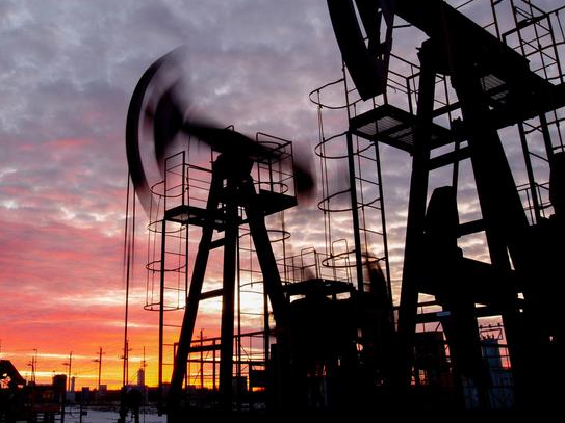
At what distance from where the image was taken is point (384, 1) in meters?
9.11

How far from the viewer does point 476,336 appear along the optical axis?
9099 millimetres

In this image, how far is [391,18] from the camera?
9.13m

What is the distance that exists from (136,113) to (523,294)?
30.8 ft

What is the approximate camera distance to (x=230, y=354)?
1402 cm

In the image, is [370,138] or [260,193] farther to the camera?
[260,193]

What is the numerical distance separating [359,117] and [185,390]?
8412mm

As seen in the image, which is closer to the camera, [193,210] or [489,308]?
[489,308]

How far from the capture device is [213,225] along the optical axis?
1490 cm

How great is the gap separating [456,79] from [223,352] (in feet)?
27.0

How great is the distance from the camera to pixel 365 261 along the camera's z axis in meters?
14.1

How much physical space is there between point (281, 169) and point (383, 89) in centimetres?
737

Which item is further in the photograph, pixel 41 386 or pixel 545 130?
pixel 41 386

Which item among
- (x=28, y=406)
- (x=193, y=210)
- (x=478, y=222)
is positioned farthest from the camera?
(x=28, y=406)

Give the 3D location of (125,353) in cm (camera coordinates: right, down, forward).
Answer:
(-323, 292, 1191)

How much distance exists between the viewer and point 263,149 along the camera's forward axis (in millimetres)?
15512

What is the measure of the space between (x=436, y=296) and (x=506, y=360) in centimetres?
381

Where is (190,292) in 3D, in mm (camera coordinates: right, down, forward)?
(-2302, 2023, 14594)

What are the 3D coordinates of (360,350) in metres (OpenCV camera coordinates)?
(1.89, 3.41, 14.77)

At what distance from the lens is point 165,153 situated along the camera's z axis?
48.1 ft

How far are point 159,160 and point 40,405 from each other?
30824mm

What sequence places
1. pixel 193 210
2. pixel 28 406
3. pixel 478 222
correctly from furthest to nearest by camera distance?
pixel 28 406 → pixel 193 210 → pixel 478 222

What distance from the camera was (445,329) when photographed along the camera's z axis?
34.0 feet
